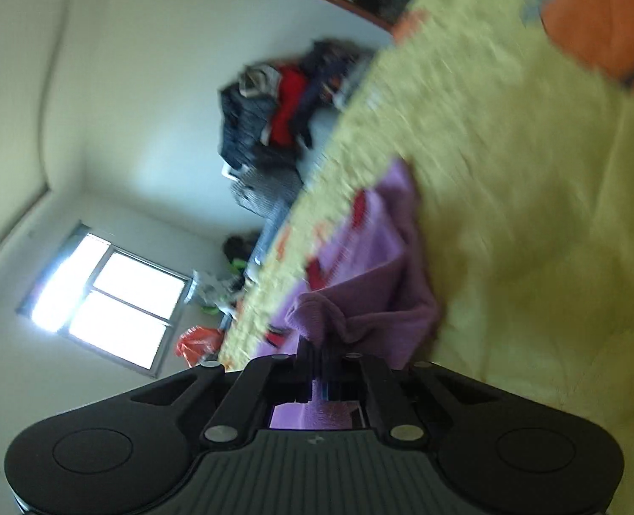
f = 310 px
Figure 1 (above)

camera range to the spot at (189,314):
2.69 metres.
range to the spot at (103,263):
2.60 metres.
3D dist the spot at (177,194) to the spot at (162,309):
1.17 metres.
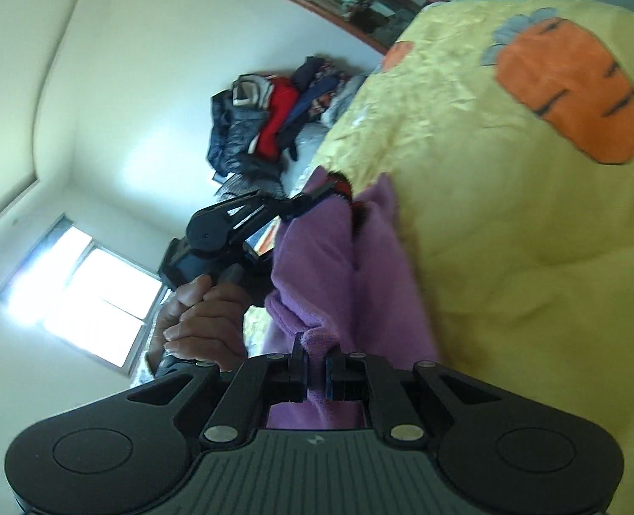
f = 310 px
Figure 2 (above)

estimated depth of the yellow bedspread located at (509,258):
0.14 metres.
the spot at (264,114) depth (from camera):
1.86 metres.
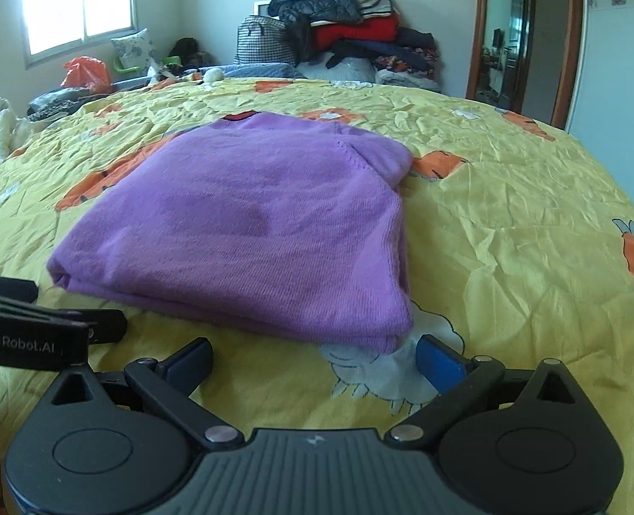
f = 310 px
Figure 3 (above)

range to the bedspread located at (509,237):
0.20 metres.
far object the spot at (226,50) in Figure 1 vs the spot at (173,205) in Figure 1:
The spot at (173,205) in Figure 1.
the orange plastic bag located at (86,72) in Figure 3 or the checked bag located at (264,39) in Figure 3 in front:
The orange plastic bag.
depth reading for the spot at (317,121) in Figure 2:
2.02 metres.
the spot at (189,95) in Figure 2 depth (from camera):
2.30 metres.
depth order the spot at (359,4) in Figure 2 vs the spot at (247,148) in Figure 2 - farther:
The spot at (359,4) in Figure 2.
